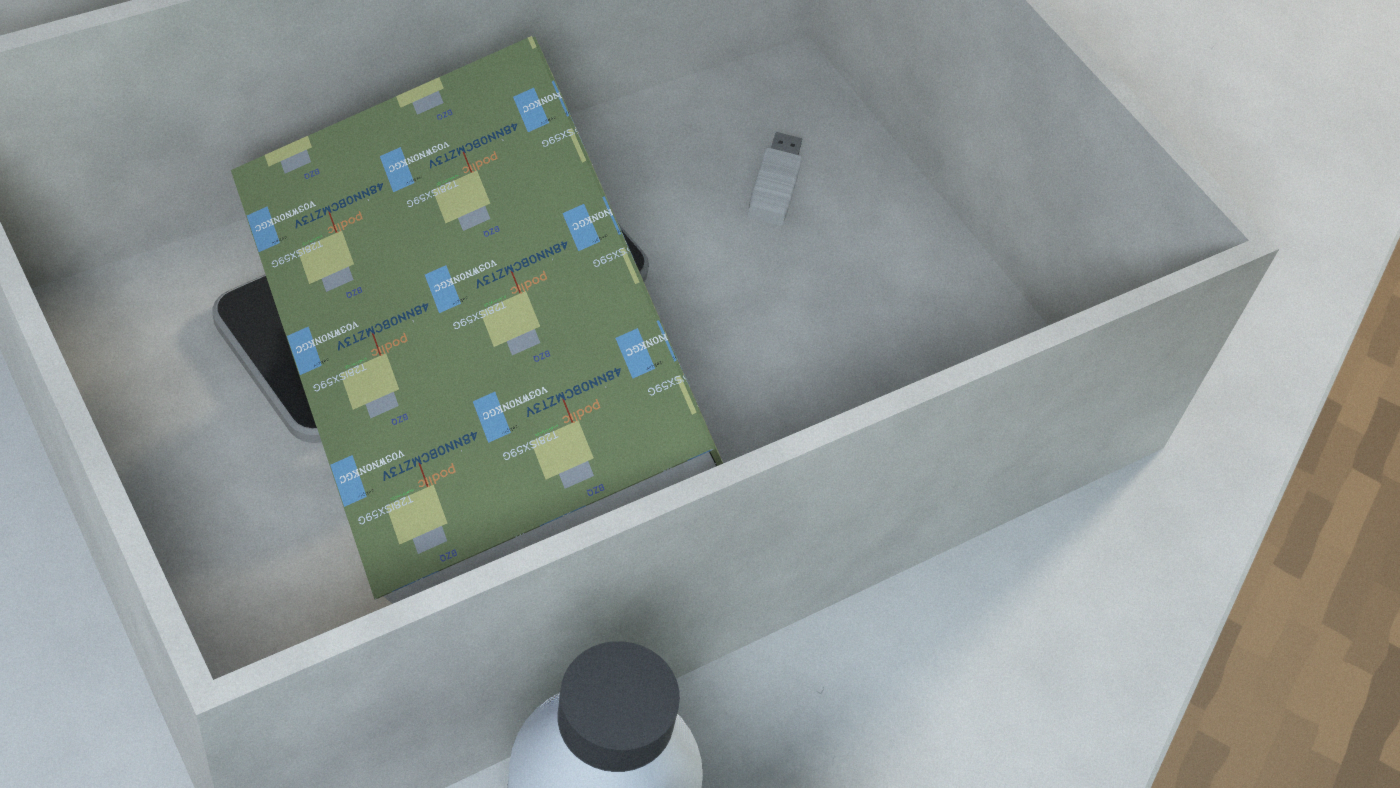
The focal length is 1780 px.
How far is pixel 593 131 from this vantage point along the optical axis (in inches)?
29.90

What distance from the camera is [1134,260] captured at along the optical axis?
66.2cm

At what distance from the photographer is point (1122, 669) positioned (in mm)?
638

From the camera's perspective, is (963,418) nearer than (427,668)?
No

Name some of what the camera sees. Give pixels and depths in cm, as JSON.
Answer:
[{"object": "book", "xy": [468, 323], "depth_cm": 59.1}]

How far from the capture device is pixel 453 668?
1.696ft

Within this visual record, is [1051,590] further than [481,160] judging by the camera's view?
Yes

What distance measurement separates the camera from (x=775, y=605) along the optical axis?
61.1 cm

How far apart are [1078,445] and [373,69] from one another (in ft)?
0.987

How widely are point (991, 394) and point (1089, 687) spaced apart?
12.9cm

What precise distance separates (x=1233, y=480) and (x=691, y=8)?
29.5 centimetres

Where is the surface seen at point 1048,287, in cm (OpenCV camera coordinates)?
(14.0, -4.3, 71.6)

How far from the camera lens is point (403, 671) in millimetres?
501

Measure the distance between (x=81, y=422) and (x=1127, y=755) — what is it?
362 mm

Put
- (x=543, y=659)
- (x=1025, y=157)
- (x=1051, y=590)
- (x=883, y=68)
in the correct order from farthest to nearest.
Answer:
(x=883, y=68) → (x=1025, y=157) → (x=1051, y=590) → (x=543, y=659)

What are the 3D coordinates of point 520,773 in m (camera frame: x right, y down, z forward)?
(-0.048, 0.101, 0.472)

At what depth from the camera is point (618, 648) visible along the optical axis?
1.487 feet

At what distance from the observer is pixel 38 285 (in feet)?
2.221
